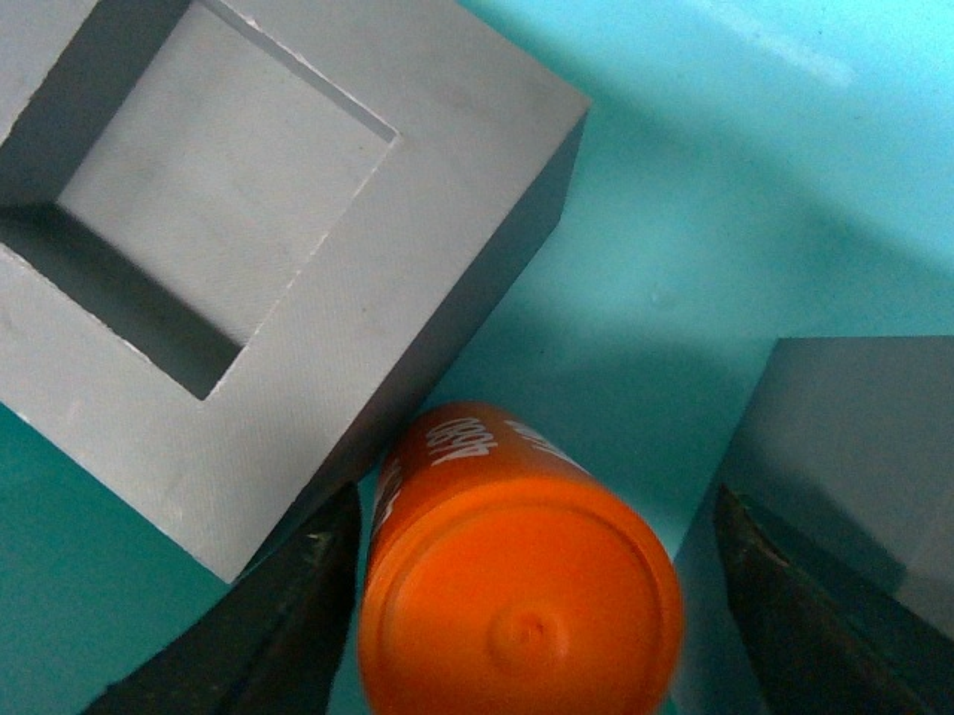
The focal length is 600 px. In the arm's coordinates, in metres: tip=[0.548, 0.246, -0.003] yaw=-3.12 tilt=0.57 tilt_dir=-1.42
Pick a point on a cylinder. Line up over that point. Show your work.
Cylinder: pixel (515, 572)
Where the gripper would land: (524, 497)
Error right in the image: about -0.001 m
Error up in the image: about -0.004 m
Image right, in the arm's axes = (cos(yaw), sin(yaw)) = (cos(-3.12), sin(-3.12)) = (-1.000, -0.022)
Image up, in the arm's axes = (-sin(yaw), cos(yaw)) = (0.022, -1.000)
Move = error right * image right + error up * image up = -0.001 * (-1.000, -0.022) + (-0.004) * (0.022, -1.000) = (0.001, 0.004) m
Target = tip + move = (0.548, 0.246) + (0.001, 0.004) = (0.549, 0.250) m
Length of the move = sqrt(0.001^2 + 0.004^2) = 0.004 m
Lined up to begin with (within 0.02 m)? 0.004 < 0.02, so yes
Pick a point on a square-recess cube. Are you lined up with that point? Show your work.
Square-recess cube: pixel (225, 253)
Where the gripper would land: (524, 497)
Error right in the image: about -0.050 m
Error up in the image: about 0.040 m
Image right, in the arm's axes = (cos(yaw), sin(yaw)) = (cos(-3.12), sin(-3.12)) = (-1.000, -0.022)
Image up, in the arm's axes = (-sin(yaw), cos(yaw)) = (0.022, -1.000)
Move = error right * image right + error up * image up = -0.050 * (-1.000, -0.022) + 0.040 * (0.022, -1.000) = (0.051, -0.039) m
Target = tip + move = (0.548, 0.246) + (0.051, -0.039) = (0.599, 0.207) m
Length of the move = sqrt(0.051^2 + (-0.039)^2) = 0.064 m
Lined up (within 0.02 m)? 0.064 >= 0.02, so no
